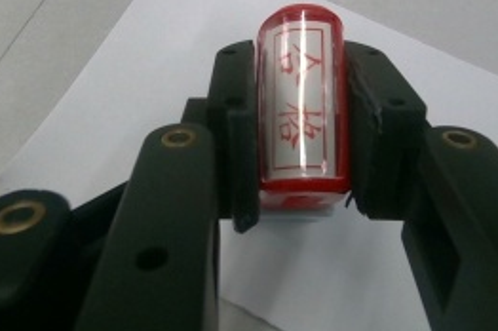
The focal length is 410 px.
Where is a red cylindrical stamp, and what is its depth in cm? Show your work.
Location: (299, 38)
Endpoints: (299, 4), (306, 208)
Size in pixels = sqrt((306 - 299)^2 + (208 - 4)^2) = 204 px
Real size ≈ 5.1 cm
Depth = focal length * real size / size in pixels = 410 * 5.1 / 204 = 10.2 cm
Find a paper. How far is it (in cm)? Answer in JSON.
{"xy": [316, 274], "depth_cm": 11.6}
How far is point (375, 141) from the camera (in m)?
0.08
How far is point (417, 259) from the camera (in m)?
0.08
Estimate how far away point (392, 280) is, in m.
0.12
